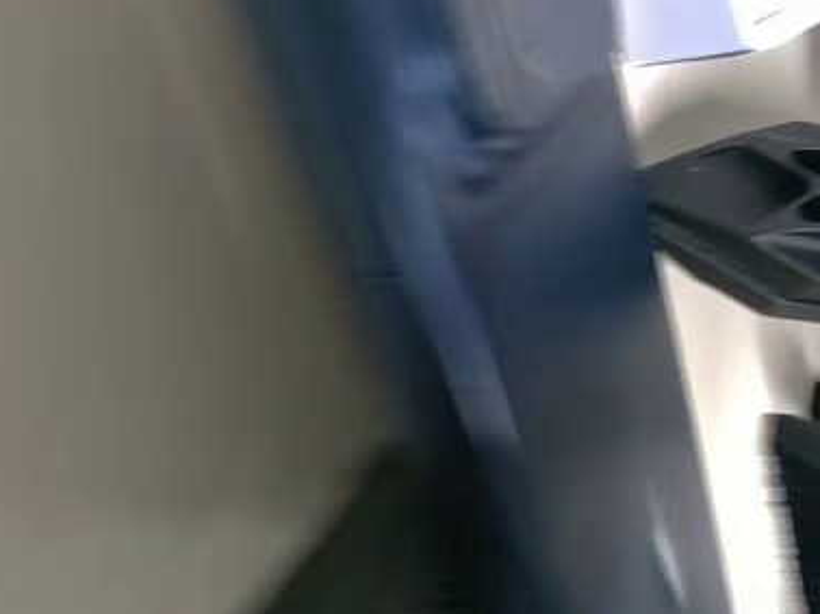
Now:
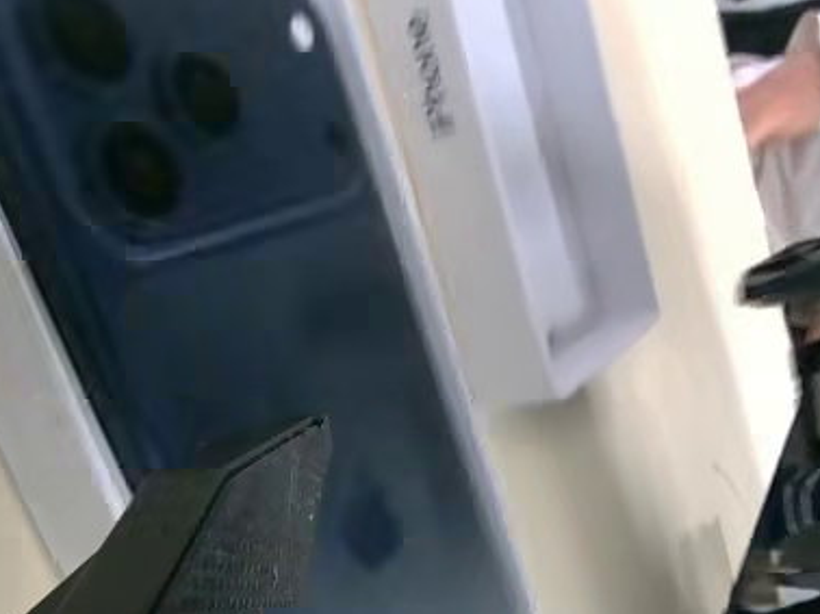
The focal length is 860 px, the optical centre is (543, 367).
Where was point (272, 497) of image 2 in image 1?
on the gripper
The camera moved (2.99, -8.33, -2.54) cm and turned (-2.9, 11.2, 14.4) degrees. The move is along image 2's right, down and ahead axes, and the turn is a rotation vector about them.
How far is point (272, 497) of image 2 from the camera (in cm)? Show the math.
Match in image 1: it moves with the camera, so can't triangulate
Depth by eye ≈ 8.6 cm
